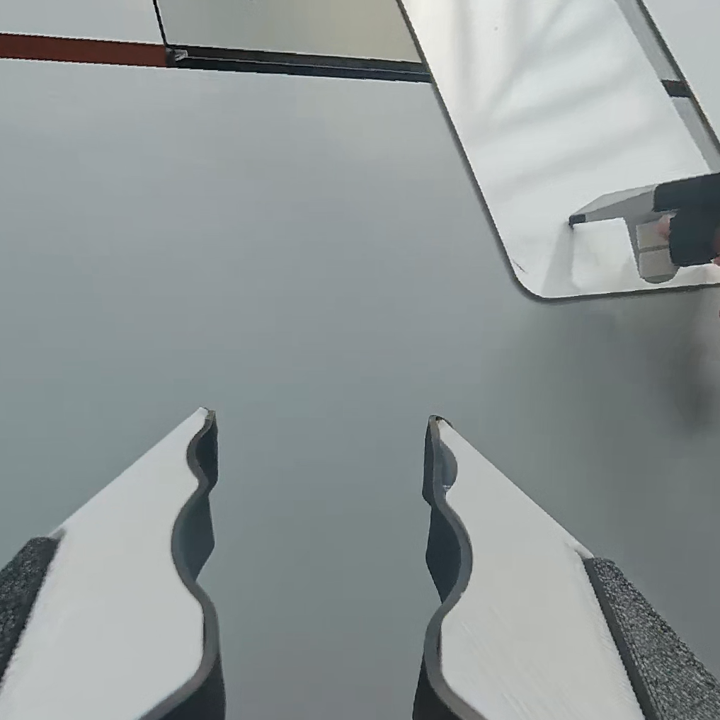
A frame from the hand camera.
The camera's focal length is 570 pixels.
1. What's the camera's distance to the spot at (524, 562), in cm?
8.7
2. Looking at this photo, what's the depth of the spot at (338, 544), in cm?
27.0
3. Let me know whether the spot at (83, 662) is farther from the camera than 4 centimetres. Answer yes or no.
Yes
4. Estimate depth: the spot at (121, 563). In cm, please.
8.2
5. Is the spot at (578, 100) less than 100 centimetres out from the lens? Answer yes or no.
Yes
